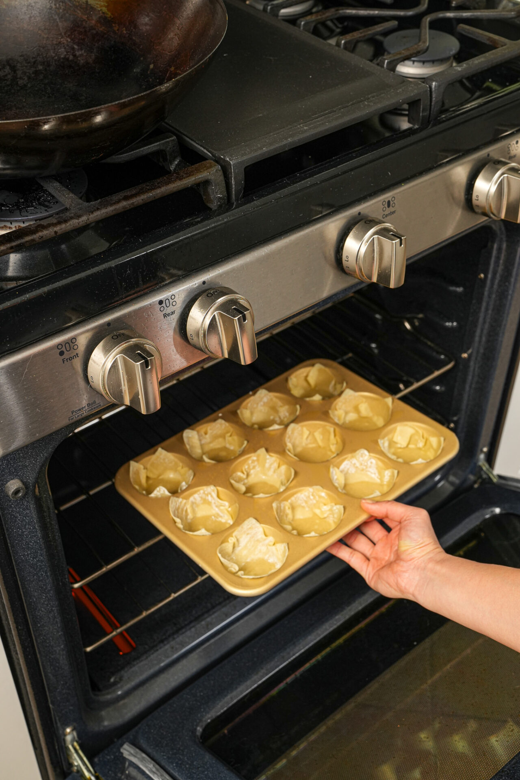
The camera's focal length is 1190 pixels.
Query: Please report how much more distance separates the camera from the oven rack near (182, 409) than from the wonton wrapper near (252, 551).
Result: 0.25 meters
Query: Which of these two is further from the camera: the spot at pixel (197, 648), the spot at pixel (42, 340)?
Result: the spot at pixel (197, 648)
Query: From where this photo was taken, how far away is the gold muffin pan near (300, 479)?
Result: 1.31 meters
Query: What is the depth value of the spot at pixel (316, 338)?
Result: 1.58 meters
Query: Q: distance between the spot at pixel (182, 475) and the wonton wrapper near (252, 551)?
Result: 0.14 meters
